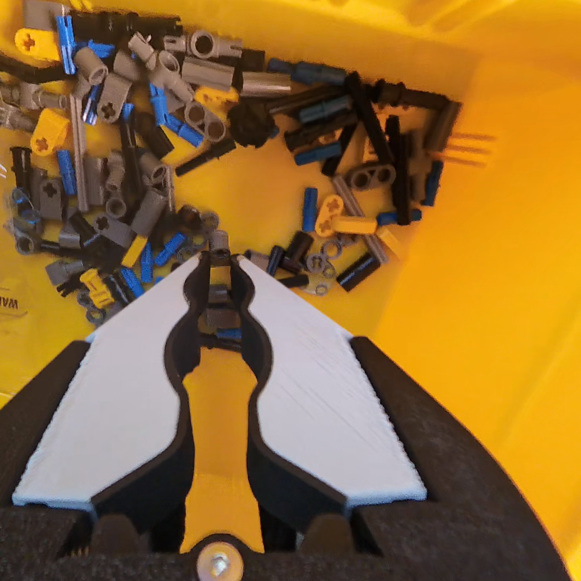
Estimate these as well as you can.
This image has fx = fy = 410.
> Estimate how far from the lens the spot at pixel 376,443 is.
The camera sees the spot at pixel 376,443 at a depth of 75 mm.
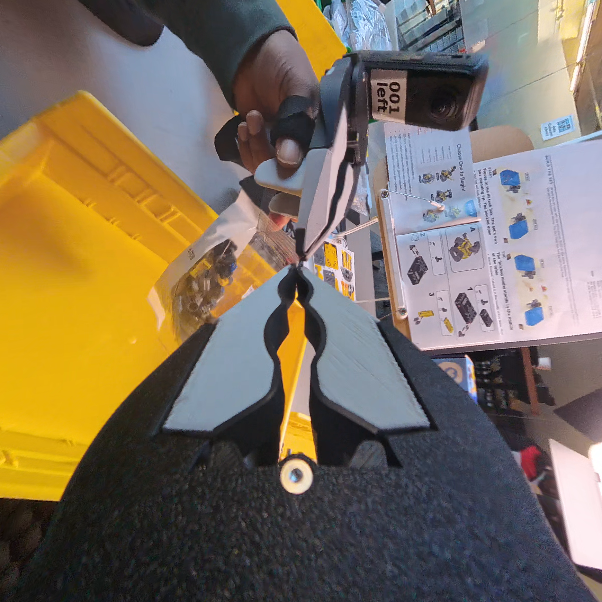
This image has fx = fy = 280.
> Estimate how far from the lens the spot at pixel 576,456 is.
The camera sees the spot at pixel 576,456 at a depth of 510 mm.
